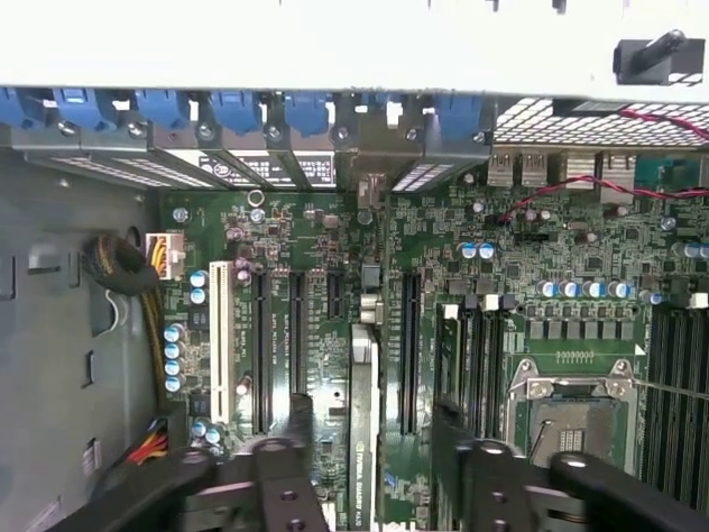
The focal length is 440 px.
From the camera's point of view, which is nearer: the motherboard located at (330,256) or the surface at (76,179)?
Should be the surface at (76,179).
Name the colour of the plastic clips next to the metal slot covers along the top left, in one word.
Blue
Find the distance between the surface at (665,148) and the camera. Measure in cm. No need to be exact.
Looks like 21 cm.
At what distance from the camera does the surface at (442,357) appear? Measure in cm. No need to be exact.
The surface at (442,357) sits about 25 cm away.
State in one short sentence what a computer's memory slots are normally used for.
They hold memory modules and connect them to the motherboard.
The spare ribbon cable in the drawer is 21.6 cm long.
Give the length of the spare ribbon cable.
21.6 cm
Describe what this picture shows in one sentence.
A black gripper reaches into an open computer case, where a green circuit board holds slots, capacitors and an installed card.
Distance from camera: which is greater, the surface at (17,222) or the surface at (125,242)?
It's the surface at (125,242).
